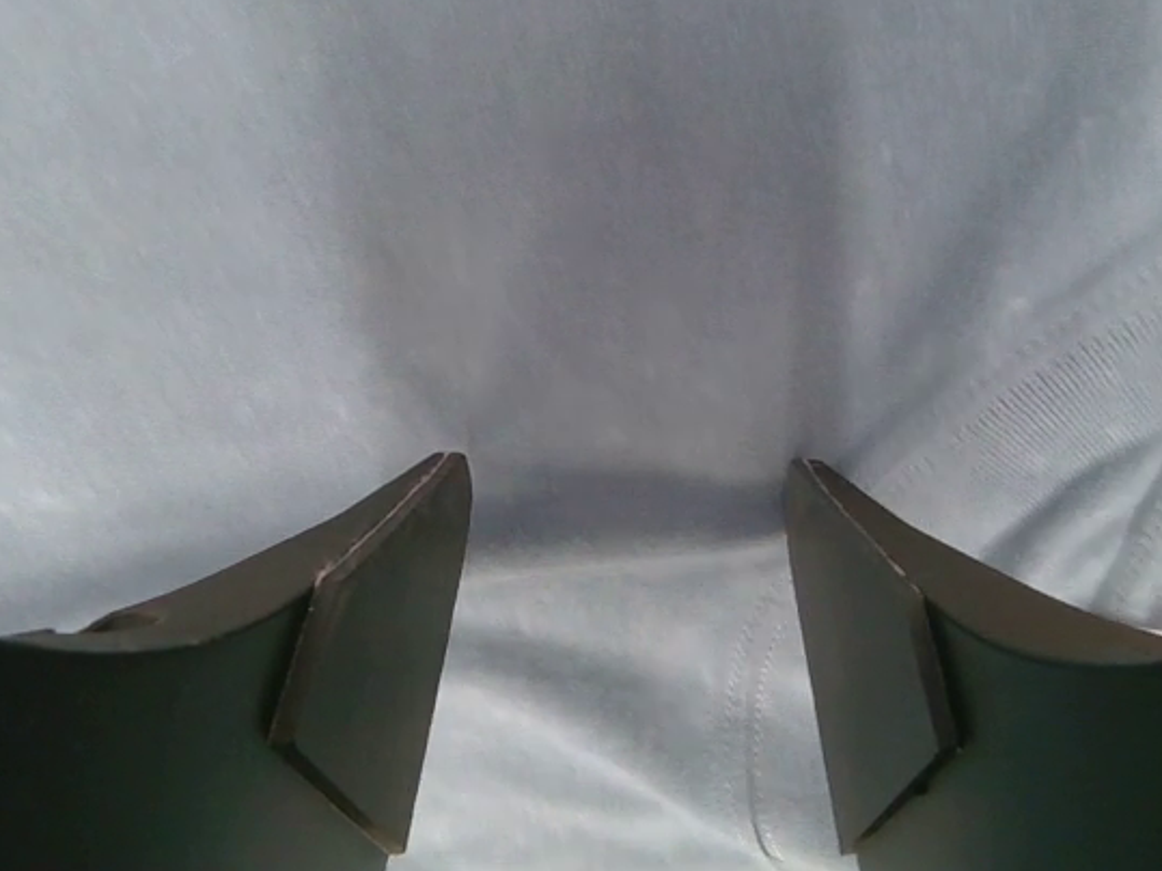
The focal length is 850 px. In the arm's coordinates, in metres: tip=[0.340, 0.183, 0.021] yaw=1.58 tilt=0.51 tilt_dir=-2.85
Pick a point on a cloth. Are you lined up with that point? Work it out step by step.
Cloth: at (637, 184)
Where the gripper would land: (628, 459)
Error right in the picture ≈ 0.001 m
Error up in the picture ≈ 0.050 m
Picture right, in the arm's axes = (cos(yaw), sin(yaw)) = (cos(1.58), sin(1.58)) = (-0.009, 1.000)
Picture up, in the arm's axes = (-sin(yaw), cos(yaw)) = (-1.000, -0.009)
Move = error right · picture right + error up · picture up = 0.001 · (-0.009, 1.000) + 0.050 · (-1.000, -0.009) = (-0.050, 0.001) m
New position = tip + move = (0.340, 0.183) + (-0.050, 0.001) = (0.290, 0.184) m
Length of the move = √((-0.050)² + 0.001²) = 0.050 m
Lined up (within 0.02 m)? 0.050 ≥ 0.02, so no
